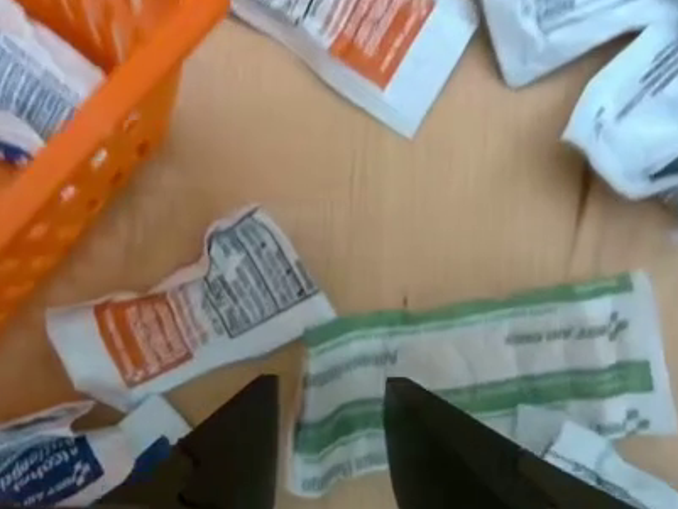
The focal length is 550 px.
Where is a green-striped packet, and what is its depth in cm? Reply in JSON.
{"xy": [484, 357], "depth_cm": 11.3}
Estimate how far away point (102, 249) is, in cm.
11.5
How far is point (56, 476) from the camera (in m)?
0.108
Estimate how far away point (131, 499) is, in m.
0.061
